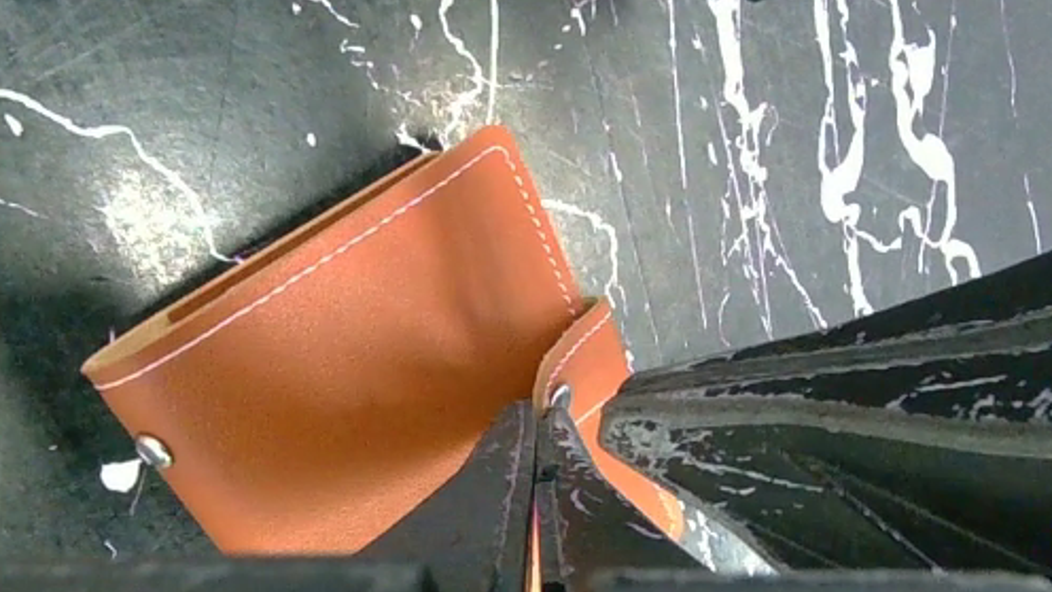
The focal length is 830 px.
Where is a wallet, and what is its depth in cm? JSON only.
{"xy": [325, 380], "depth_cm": 13.4}
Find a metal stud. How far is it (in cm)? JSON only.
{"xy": [151, 450], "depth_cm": 12.0}
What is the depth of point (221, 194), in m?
0.136
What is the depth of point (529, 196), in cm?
15.2
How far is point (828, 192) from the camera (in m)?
0.226
